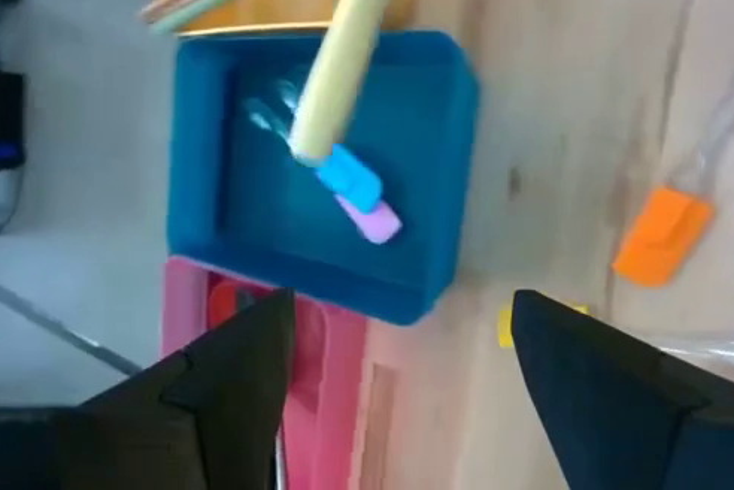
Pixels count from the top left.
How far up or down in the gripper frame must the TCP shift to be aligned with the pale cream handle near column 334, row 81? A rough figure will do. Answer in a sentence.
It's 44 mm up in the gripper's frame.
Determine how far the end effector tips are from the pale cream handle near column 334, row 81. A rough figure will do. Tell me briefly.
roughly 106 mm
